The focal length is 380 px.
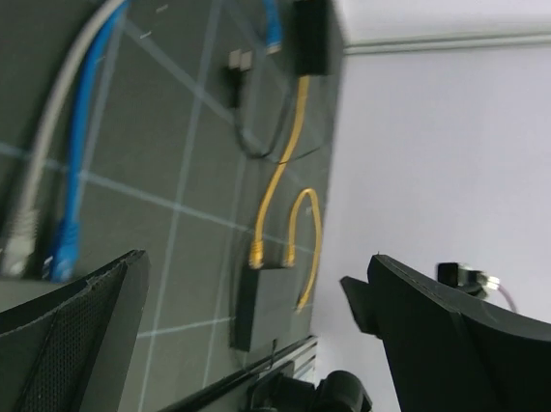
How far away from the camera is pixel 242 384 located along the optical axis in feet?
1.591

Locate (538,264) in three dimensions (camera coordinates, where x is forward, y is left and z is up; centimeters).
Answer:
(76.5, -52.9, -11.9)

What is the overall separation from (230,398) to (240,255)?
177mm

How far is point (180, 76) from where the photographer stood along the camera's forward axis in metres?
0.316

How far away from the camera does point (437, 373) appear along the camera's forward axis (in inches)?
3.63

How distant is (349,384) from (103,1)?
1.779 feet

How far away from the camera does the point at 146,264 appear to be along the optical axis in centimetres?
14.6

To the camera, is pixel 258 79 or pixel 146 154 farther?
pixel 258 79

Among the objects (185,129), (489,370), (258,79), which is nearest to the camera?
(489,370)

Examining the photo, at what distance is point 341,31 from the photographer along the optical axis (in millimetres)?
904

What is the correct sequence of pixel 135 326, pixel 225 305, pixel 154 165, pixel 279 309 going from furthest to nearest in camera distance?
pixel 279 309 > pixel 225 305 > pixel 154 165 > pixel 135 326

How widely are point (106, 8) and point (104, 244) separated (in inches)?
5.99

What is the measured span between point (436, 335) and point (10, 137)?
209mm

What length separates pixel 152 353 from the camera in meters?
0.311

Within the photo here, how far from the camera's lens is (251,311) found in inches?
17.74

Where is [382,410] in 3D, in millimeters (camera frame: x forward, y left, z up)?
(820, -232, -447)

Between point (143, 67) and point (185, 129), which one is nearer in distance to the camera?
point (143, 67)

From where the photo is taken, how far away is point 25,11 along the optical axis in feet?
0.622

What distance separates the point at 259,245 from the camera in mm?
482

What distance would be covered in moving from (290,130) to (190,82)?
281mm

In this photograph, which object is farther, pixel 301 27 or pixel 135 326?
pixel 301 27

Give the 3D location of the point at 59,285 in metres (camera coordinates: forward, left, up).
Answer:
(0.195, 0.114, -0.042)

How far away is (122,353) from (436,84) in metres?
0.940
